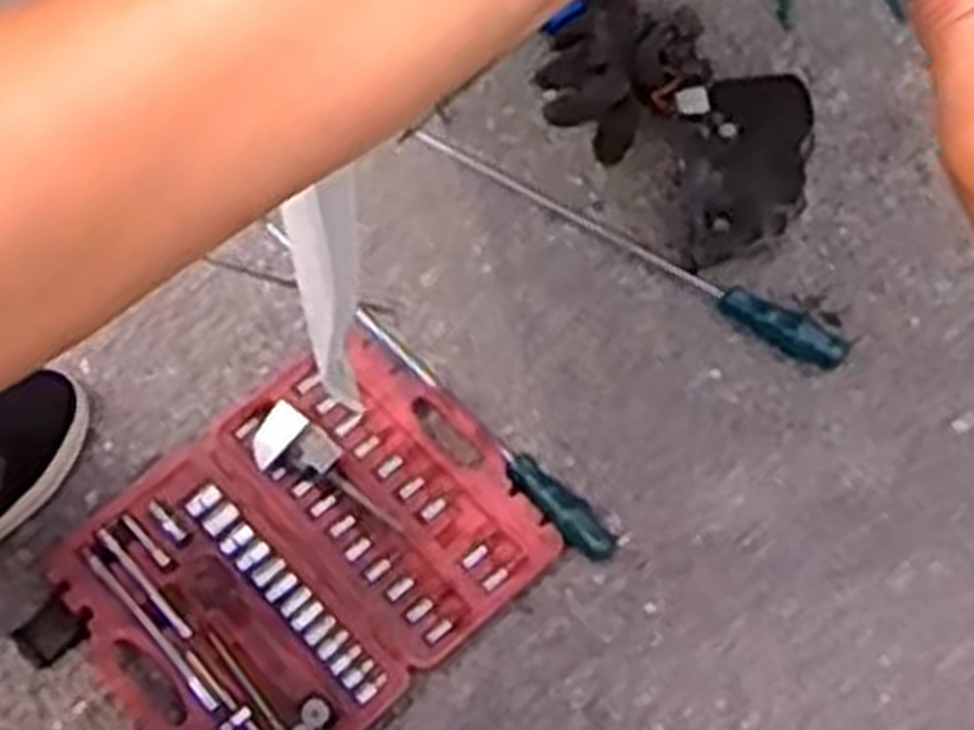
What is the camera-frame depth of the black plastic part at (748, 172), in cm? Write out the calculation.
Edges: (756, 75), (731, 261)
Actual size across the line of sight ≈ 16.5 cm
Size in the image = √((756 - 731)² + (261 - 75)²) = 188 px
Focal length ≈ 1420 px
Depth = focal length · actual size / size in the image = 1420 · 16.5 / 188 = 124.6 cm
